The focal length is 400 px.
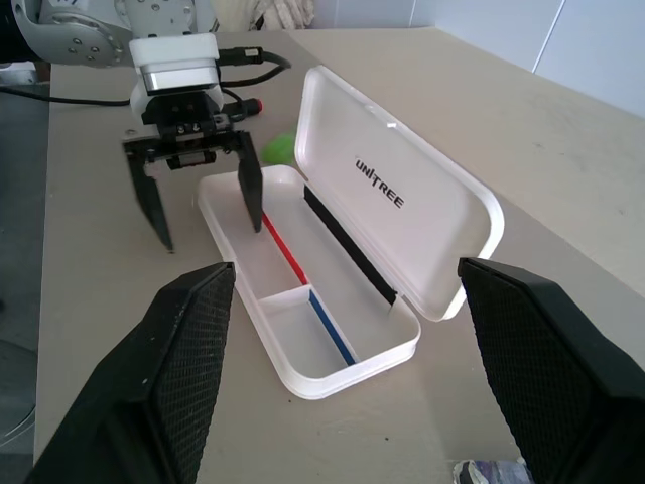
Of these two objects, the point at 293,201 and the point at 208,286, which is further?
the point at 293,201

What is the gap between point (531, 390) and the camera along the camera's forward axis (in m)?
0.071

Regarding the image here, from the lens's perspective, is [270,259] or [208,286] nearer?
[208,286]

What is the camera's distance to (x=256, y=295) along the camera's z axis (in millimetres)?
278

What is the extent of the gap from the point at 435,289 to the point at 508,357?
0.551ft

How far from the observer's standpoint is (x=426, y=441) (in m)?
0.224

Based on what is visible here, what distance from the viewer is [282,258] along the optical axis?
1.008 ft

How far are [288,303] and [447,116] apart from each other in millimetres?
411

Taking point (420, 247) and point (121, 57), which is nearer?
point (420, 247)

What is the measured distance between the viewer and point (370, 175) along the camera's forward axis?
284 millimetres

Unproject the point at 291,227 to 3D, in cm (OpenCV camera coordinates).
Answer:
(-2.1, -1.0, 33.3)

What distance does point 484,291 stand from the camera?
0.090 metres

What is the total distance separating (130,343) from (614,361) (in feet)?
0.247

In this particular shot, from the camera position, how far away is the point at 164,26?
25.3cm

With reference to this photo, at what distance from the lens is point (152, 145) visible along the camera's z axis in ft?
0.879

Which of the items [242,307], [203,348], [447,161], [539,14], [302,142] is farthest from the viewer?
[539,14]

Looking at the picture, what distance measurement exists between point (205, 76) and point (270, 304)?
0.151 metres

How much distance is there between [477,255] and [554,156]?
38.3 cm

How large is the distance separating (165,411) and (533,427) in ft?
0.204

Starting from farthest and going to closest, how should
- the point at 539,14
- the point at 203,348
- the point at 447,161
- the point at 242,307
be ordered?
1. the point at 539,14
2. the point at 242,307
3. the point at 447,161
4. the point at 203,348

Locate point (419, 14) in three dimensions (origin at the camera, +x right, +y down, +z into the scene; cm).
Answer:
(25.1, -54.7, 97.5)

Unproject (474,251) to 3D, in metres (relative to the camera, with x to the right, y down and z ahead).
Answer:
(0.084, 0.007, 0.215)

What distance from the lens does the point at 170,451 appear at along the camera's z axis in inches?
2.45
